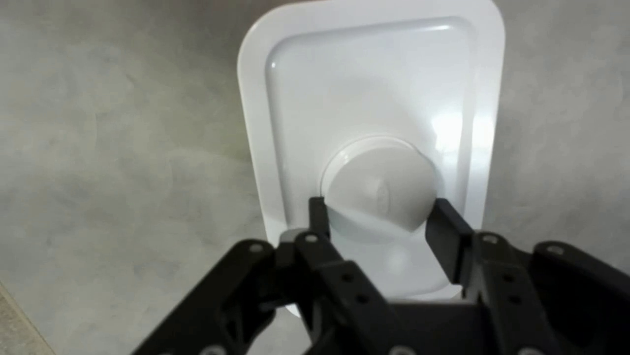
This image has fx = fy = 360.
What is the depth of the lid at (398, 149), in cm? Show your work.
Real span ≈ 11.1 cm
Edge pixels: (251, 149), (491, 149)
Apparent span = 491 − 251 = 240 px
Distance = focal length × real span ÷ apparent span = 360 × 11.1 ÷ 240 = 16.6 cm
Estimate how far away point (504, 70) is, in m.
0.311
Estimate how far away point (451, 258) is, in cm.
14.1
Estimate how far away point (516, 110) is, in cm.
33.0
